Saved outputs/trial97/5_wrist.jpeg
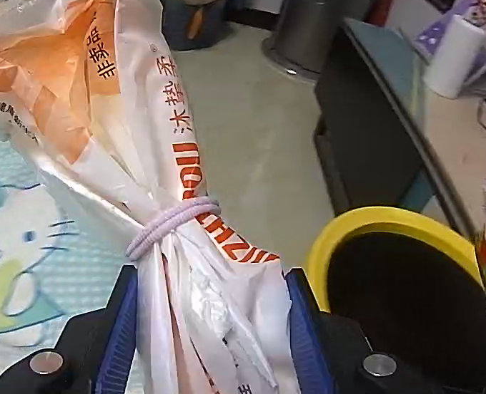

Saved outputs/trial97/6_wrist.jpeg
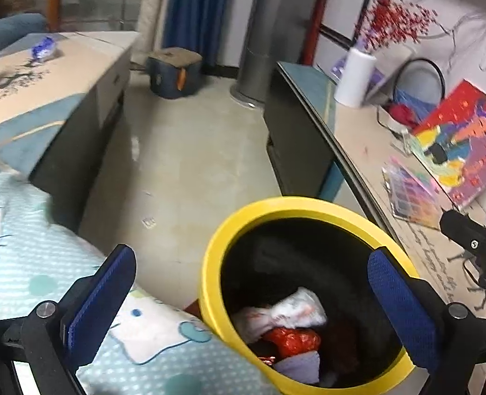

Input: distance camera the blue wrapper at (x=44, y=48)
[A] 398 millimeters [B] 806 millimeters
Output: B
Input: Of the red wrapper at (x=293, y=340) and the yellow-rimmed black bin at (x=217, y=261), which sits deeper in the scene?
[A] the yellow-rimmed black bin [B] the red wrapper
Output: B
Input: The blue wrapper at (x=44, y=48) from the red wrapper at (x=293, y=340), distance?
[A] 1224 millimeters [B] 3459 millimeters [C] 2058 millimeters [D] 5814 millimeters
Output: A
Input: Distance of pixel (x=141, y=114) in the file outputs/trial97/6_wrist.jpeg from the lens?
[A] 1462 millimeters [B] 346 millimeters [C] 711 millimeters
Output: A
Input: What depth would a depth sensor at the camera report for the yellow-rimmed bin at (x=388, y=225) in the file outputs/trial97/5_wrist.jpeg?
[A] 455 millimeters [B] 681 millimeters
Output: A
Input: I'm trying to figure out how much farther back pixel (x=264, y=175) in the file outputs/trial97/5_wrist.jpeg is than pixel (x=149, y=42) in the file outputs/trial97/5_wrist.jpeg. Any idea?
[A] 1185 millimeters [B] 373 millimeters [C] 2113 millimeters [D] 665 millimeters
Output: A
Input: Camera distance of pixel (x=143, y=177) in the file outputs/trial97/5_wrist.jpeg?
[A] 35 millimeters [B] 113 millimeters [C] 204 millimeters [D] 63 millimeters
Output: B
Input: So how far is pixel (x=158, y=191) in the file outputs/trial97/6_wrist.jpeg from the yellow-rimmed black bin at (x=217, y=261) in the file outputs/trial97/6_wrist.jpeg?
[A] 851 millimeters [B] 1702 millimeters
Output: A
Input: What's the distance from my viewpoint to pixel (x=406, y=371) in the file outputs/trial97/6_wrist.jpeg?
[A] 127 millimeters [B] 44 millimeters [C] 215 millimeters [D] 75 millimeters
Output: C
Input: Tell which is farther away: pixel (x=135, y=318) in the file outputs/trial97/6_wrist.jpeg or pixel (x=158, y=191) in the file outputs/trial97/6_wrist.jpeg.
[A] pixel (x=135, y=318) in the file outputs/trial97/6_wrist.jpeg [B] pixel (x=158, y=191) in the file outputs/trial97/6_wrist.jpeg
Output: B
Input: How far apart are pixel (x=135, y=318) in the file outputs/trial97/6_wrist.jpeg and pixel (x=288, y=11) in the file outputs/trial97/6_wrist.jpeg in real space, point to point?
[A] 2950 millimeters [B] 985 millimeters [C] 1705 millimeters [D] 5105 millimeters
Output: C
